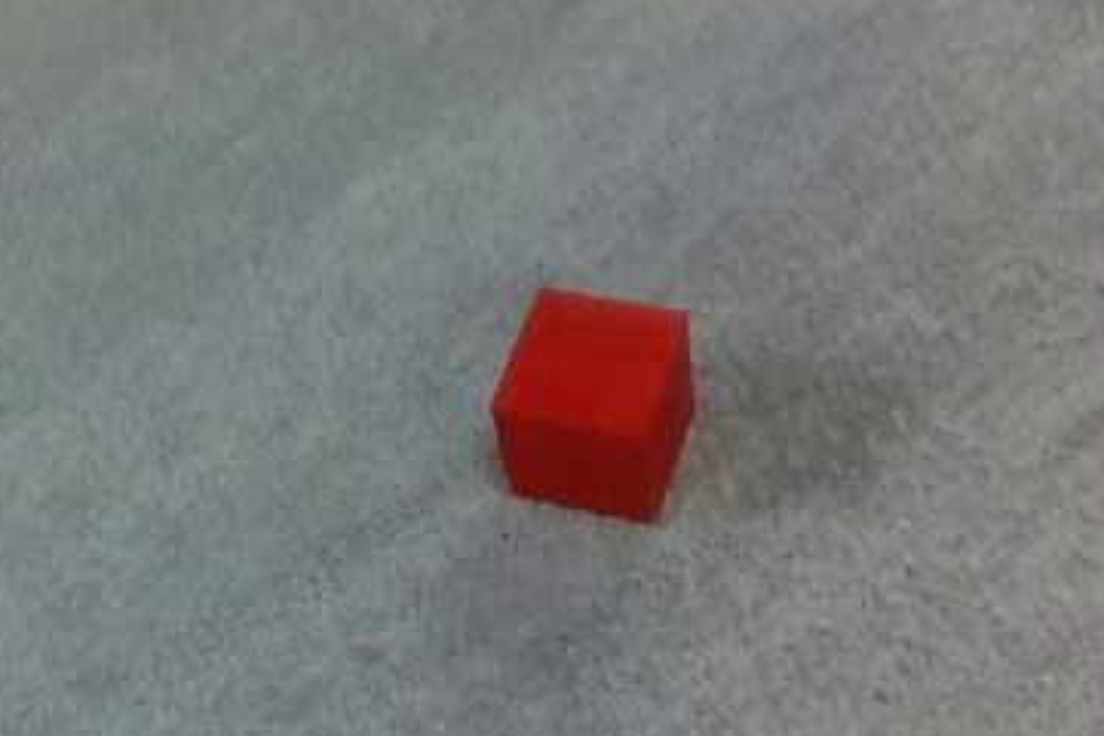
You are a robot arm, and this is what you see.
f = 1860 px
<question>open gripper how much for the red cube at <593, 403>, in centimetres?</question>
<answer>I'd estimate 5 cm.</answer>
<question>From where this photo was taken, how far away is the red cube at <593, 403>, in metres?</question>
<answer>About 0.44 m from the camera.</answer>
